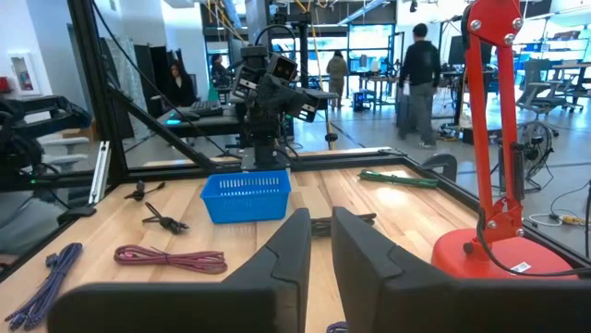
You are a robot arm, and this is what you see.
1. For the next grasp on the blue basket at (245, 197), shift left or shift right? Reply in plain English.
Relative to the end effector, the blue basket falls on the left.
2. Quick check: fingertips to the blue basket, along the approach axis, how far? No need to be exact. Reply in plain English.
The approach-axis offset between the TCP and the blue basket is 353 mm.
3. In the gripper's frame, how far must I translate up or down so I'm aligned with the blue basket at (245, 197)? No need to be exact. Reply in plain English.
For the arm to point straight at the blue basket at (245, 197), its up/down shift in the gripper's own frame is 165 mm down.
